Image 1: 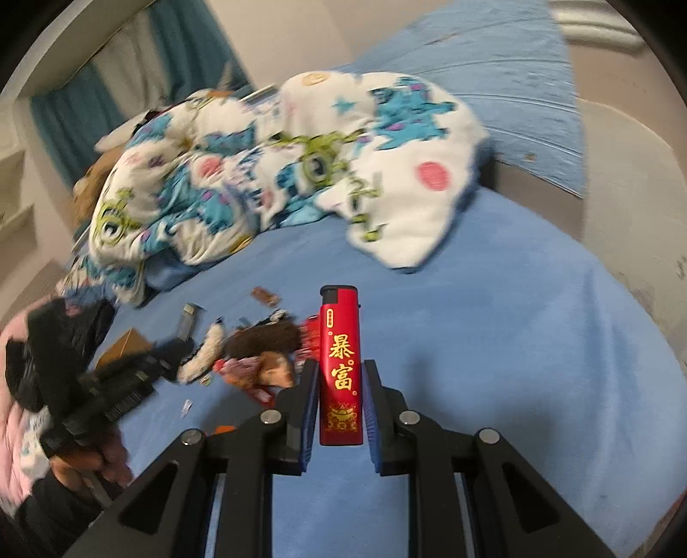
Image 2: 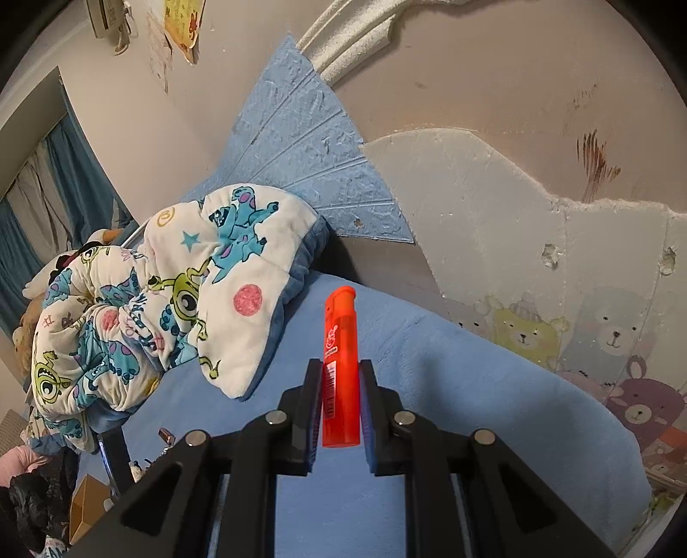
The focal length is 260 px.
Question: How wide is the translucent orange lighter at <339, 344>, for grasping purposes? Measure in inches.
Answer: ~0.6 inches

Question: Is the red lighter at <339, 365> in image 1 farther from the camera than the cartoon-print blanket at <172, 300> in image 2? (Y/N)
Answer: N

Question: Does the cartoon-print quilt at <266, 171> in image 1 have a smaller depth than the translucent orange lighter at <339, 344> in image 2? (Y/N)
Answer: N

